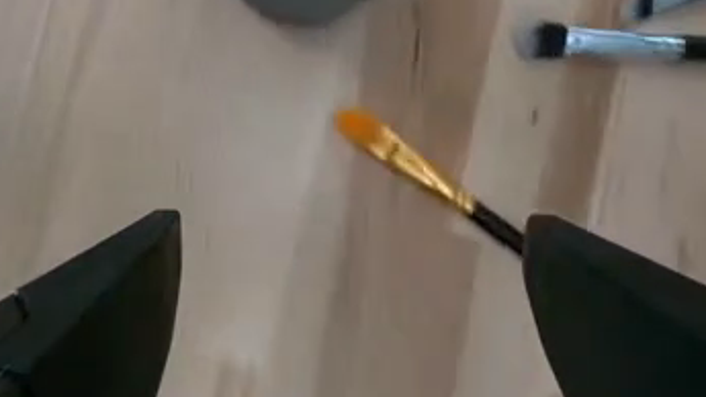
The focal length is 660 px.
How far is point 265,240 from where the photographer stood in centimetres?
18.0

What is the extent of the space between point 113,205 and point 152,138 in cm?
2.0

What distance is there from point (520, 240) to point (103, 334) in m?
0.149

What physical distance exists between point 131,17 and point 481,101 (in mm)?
103

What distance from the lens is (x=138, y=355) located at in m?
0.087

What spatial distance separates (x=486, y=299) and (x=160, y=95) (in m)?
0.110

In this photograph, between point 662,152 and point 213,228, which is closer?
point 213,228

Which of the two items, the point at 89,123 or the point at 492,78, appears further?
the point at 492,78

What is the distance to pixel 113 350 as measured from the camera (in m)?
0.077

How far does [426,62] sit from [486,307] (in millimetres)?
74

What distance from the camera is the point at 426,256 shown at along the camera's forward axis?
0.639 ft

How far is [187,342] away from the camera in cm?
17.5

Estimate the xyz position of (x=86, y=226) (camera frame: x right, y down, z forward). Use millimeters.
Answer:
(-68, 7, 165)

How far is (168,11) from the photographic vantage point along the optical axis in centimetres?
16.9

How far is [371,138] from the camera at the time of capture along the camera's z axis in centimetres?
18.8

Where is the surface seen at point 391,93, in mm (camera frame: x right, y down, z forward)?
(11, -30, 190)

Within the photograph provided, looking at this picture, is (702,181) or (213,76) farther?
(702,181)

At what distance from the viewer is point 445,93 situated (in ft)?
0.639

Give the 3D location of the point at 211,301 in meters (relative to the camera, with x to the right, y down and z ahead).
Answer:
(-0.038, 0.027, 0.176)

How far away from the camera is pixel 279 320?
7.17 inches

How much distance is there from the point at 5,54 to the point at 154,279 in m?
0.101
